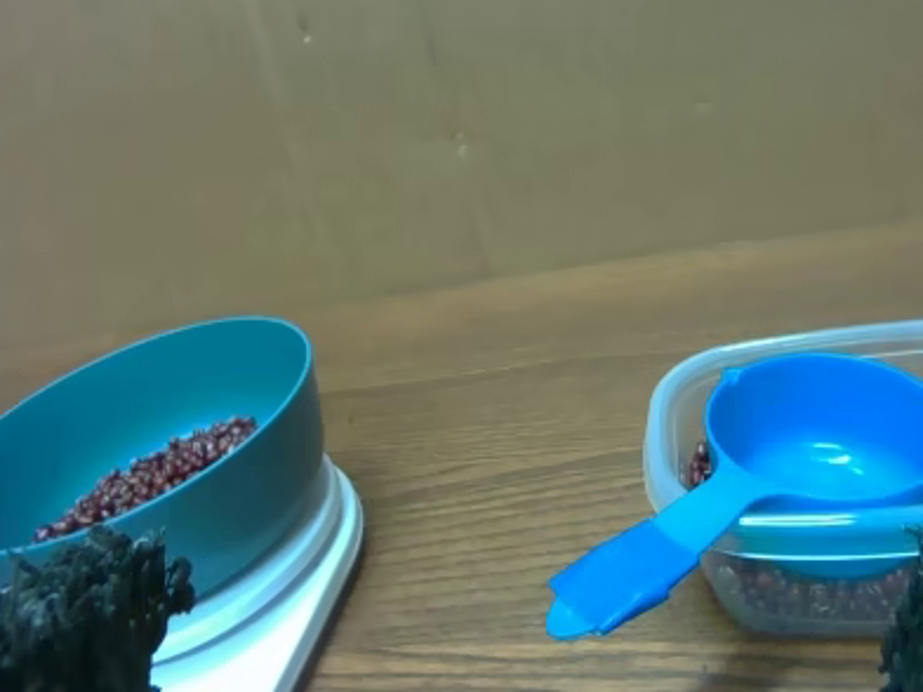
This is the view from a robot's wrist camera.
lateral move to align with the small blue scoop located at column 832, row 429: 0.12 m right
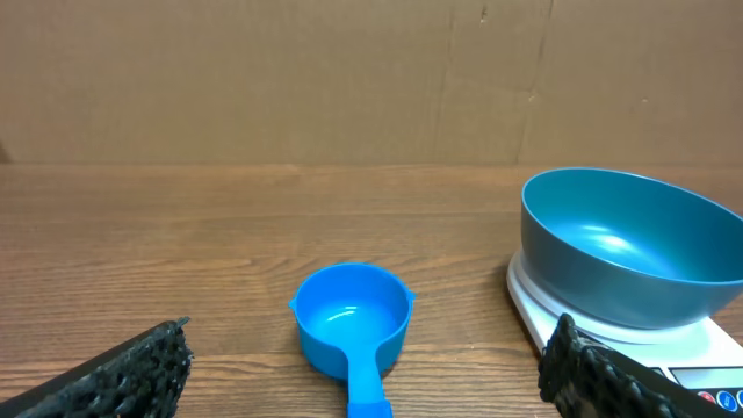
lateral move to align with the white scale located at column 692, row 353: 0.24 m right
